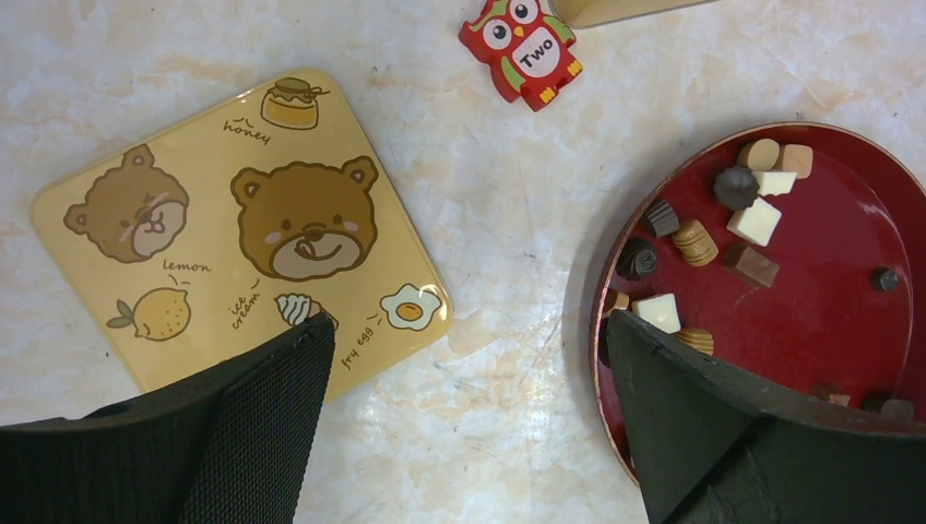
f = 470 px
The bear-printed tan lid located at (233, 229): how far in front of the fingers, along the direction the hand points (millimetres)? No need to be exact.

around 106 mm

Along the direction of approach, how far does the plate located at (818, 330) lie ahead of the tips (millimetres)? No need to be exact.

around 114 mm

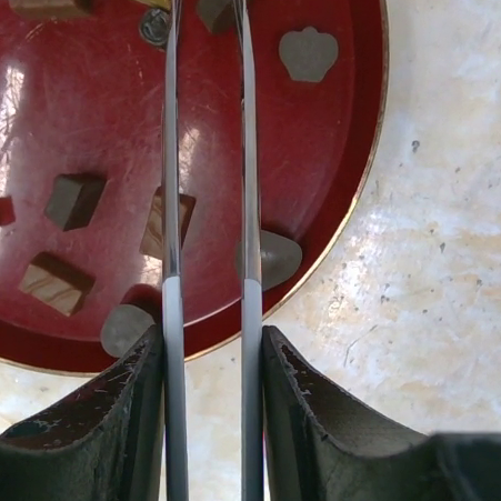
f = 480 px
The brown block located at (53, 282): how far in front of the fingers, along the direction the hand points (millimetres)? No need to be exact.

around 82 mm

Along the direction of approach, how far does the red plate located at (50, 114) lie ahead of the tips (millimetres)? No need to be exact.

around 143 mm

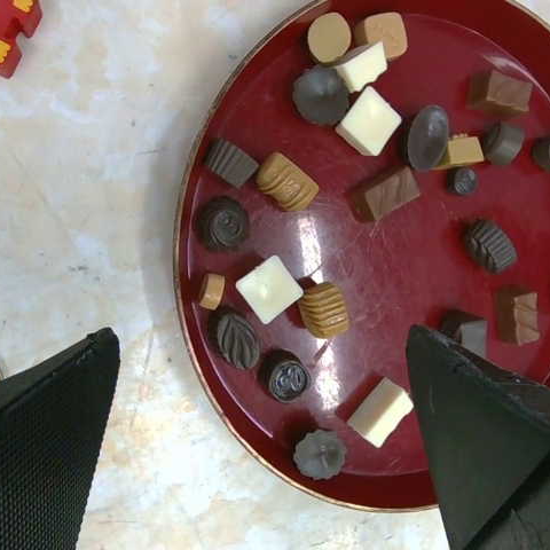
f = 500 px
The chocolate located at (222, 220): how far in front of the fingers, along the direction the hand points (millimetres)? No need to be exact.

around 100 mm

Along the direction of approach, how far does the brown block located at (499, 96) lie ahead of the tips (millimetres)? No need to be exact.

around 188 mm

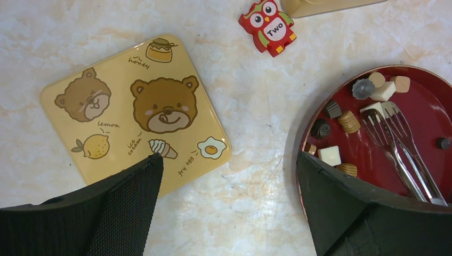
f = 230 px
The bear-printed tan lid located at (129, 110): how far in front of the fingers, along the direction the hand points (millimetres)? No need to be exact.

around 116 mm

Along the direction of approach, how far does the plate located at (424, 104) lie ahead of the tips (millimetres)? No need to be exact.

around 181 mm

